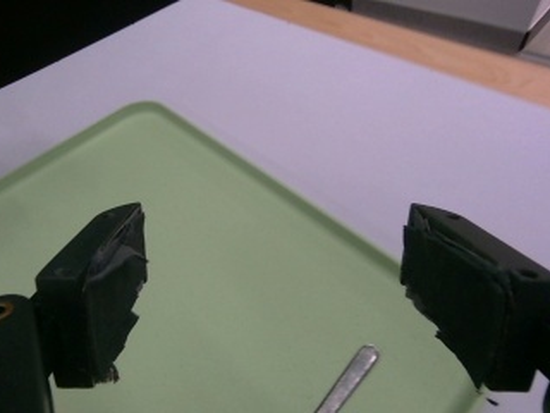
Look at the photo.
> Quick one: depth of the spoon handle at column 346, row 384 in cm?
21.2 centimetres
> What's the depth to point column 62, row 157 in cm?
35.2 centimetres
> How far do you reckon point column 286, row 157 is from the spoon handle at column 346, row 384 in cm?
19.0 centimetres
> Can you tell if point column 286, row 157 is closer to the camera than point column 145, row 376?
no
> Can you tell how far point column 38, row 141 is from the camera in cm?
37.3 centimetres
